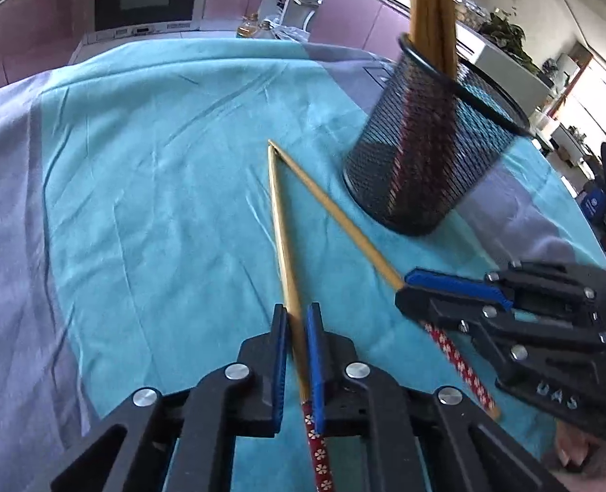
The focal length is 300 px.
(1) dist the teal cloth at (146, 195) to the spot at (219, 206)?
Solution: Approximately 4.0 cm.
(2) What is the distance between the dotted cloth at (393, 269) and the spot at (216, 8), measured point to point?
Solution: No dotted cloth in this image.
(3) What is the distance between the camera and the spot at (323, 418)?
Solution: Approximately 6.8 cm.
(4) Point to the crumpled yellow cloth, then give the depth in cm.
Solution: Not visible.
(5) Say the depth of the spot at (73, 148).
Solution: Approximately 13.5 cm.
